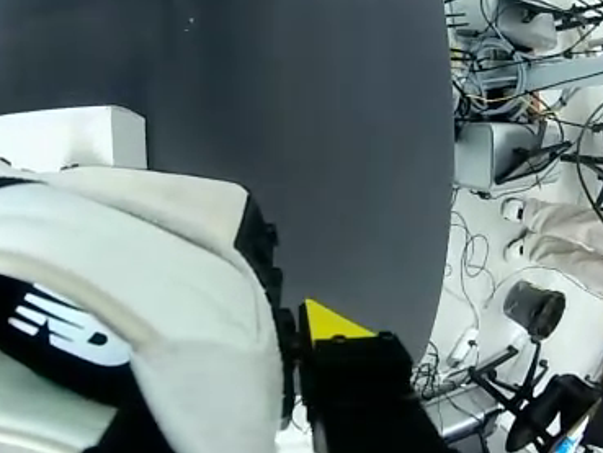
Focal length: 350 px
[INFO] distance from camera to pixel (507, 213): 1.44 metres
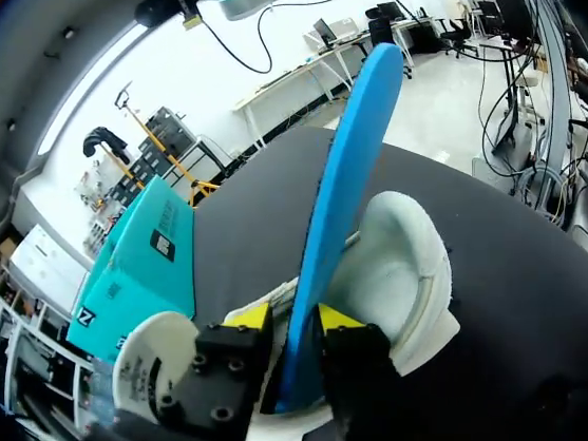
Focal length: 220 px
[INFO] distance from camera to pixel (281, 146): 0.57 metres
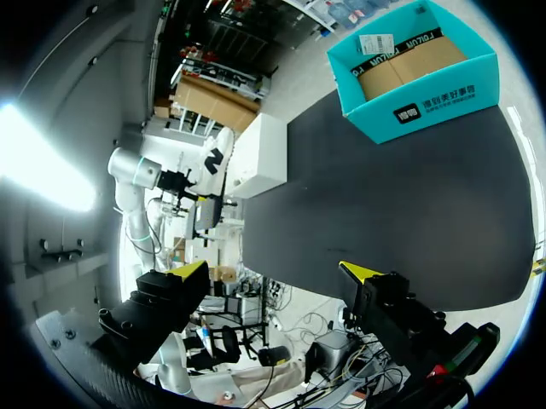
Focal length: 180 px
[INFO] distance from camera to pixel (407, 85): 0.20 metres
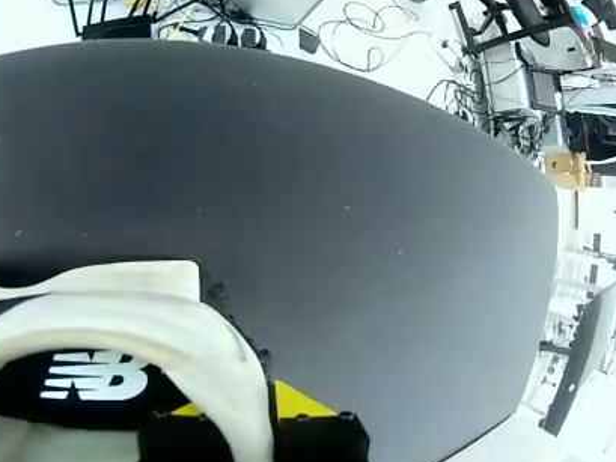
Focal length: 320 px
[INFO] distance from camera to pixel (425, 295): 0.26 metres
